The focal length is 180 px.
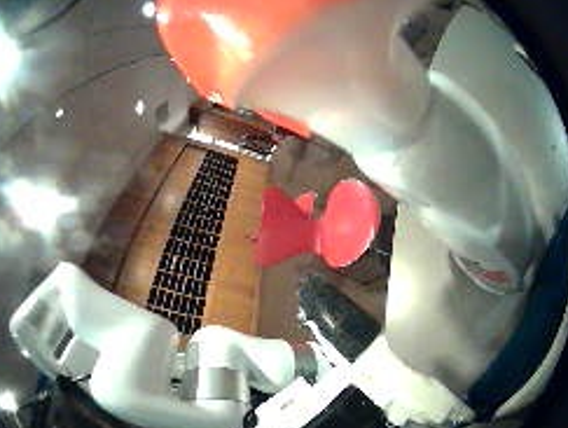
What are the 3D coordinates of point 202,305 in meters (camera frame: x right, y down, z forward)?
(-1.174, 1.320, 2.208)

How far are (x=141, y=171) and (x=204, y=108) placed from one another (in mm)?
2409

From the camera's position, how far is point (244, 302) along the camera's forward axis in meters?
2.50

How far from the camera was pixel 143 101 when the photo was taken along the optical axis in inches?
79.63

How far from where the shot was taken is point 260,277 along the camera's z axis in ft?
9.34

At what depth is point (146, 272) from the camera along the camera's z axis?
203.0 centimetres

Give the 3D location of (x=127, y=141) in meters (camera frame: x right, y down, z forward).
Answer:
(-2.381, -1.231, 2.054)

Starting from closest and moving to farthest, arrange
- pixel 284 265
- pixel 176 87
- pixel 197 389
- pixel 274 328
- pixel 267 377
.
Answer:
pixel 197 389
pixel 267 377
pixel 274 328
pixel 284 265
pixel 176 87

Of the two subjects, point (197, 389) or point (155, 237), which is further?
point (155, 237)

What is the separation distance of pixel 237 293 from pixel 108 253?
2.11m

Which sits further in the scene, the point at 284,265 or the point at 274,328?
the point at 284,265

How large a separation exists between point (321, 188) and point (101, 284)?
318.4 cm

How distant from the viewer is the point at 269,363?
0.664 ft

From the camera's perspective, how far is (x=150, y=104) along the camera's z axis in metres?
2.23

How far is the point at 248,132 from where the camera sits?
428.3 cm

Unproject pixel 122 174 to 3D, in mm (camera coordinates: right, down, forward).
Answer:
(-2623, -751, 2217)

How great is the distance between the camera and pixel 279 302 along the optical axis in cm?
197.0

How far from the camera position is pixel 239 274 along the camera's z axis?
8.885 feet

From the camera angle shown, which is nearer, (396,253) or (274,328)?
(396,253)

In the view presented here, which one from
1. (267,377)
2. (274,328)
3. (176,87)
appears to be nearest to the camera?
(267,377)

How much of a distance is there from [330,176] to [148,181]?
307.1 cm

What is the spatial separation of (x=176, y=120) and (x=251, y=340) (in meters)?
4.54

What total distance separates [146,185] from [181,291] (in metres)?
2.00
